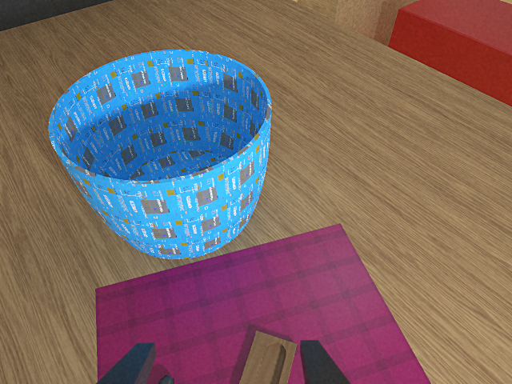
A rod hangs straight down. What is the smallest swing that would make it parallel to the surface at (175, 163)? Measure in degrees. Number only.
90
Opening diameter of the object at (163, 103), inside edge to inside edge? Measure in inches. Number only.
9.5
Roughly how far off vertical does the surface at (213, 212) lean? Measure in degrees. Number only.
3
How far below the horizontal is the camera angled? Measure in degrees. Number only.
49
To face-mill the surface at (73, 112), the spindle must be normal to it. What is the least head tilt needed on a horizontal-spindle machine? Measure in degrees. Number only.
0
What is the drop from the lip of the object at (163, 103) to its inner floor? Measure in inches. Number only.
6.7
